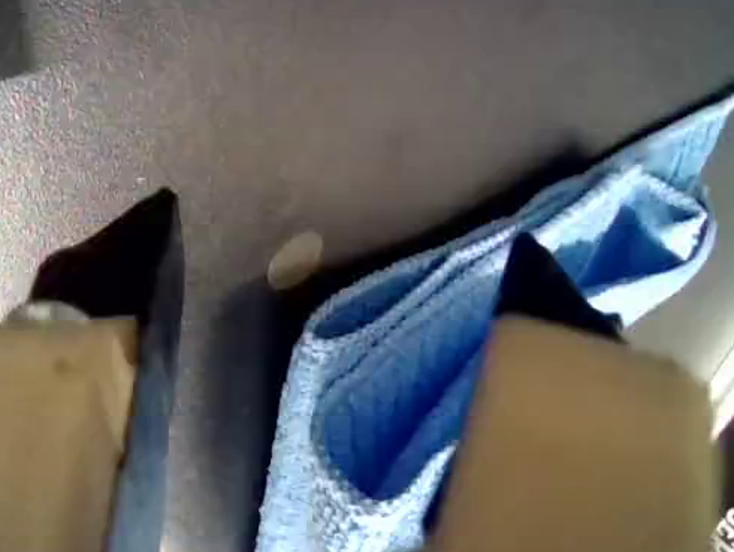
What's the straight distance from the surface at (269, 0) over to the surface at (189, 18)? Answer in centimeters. It's about 1.5 centimeters.
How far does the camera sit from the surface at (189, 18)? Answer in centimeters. Looks like 12.4 centimeters.
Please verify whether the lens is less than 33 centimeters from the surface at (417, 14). Yes.
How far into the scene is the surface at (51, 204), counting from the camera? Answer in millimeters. Roughly 129 millimeters from the viewpoint.
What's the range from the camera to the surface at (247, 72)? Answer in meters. Maybe 0.138 meters.
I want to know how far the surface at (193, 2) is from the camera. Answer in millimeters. Roughly 123 millimeters from the viewpoint.
